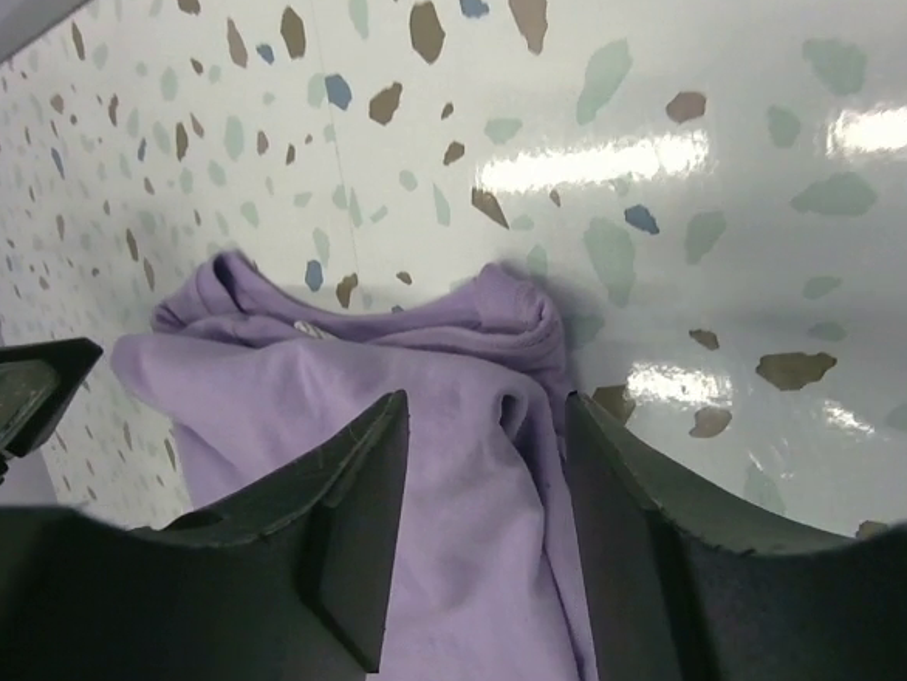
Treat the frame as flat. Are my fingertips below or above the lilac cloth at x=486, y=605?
above
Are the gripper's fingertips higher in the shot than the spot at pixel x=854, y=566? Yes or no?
yes
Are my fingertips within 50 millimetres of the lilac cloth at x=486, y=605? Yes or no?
no
